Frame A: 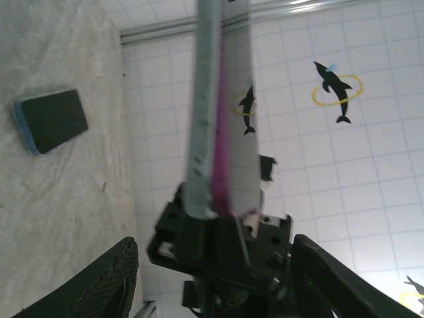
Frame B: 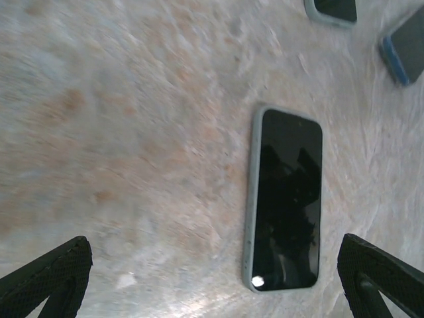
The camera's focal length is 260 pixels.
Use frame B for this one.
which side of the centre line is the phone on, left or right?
right
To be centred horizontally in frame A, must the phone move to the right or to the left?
right
